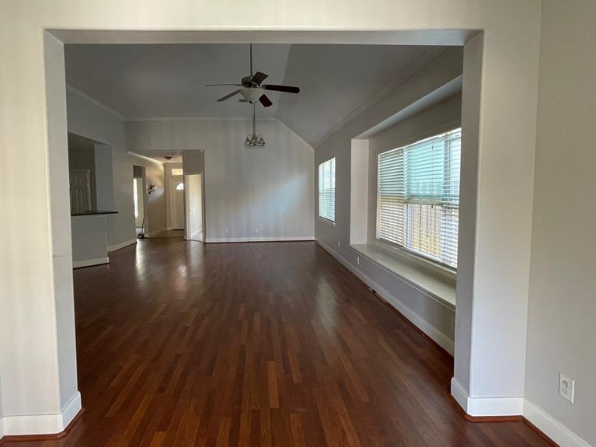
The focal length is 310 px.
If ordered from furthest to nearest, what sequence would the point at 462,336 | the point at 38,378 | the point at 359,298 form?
the point at 359,298
the point at 462,336
the point at 38,378

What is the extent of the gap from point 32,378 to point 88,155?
6.58 m

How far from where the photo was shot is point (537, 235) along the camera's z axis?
1888 millimetres

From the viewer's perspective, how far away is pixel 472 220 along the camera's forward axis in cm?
193

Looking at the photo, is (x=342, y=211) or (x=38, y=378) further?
(x=342, y=211)

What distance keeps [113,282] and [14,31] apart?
4.03 meters

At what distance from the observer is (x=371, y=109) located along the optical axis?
4.22 meters

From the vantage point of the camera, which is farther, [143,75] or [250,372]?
[143,75]

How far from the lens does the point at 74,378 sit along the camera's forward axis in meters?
1.88

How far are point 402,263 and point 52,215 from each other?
3.70 meters

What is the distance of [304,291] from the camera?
434cm

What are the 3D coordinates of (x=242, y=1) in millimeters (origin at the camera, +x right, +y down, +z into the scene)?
(-310, -1224, 1624)

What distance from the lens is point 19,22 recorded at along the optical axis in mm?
1490

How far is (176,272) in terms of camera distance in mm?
5372

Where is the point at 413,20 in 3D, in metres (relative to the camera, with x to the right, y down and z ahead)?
(0.63, -1.14, 1.74)

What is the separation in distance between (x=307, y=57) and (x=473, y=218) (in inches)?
120

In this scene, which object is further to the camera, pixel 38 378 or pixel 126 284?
pixel 126 284

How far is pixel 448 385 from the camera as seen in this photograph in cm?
232

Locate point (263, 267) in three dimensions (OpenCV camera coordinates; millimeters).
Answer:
(-675, 795, 5782)

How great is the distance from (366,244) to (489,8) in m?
3.89

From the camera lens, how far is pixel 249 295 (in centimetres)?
415

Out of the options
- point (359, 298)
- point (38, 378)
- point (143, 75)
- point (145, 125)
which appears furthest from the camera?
point (145, 125)

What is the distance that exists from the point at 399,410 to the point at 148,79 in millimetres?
5730
